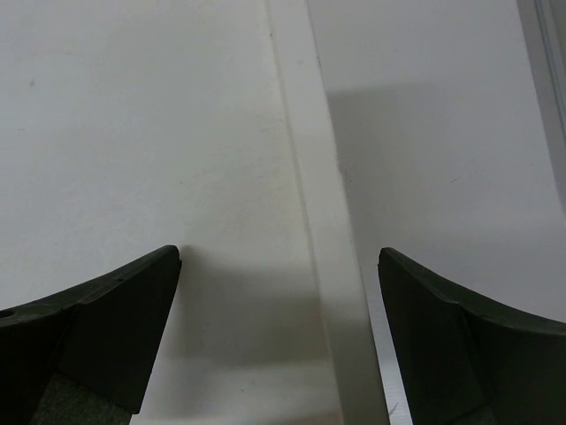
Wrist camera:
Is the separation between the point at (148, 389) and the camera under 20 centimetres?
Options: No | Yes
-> Yes
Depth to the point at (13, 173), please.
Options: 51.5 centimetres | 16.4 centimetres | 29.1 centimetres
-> 16.4 centimetres
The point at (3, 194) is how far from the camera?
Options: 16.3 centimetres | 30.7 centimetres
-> 16.3 centimetres
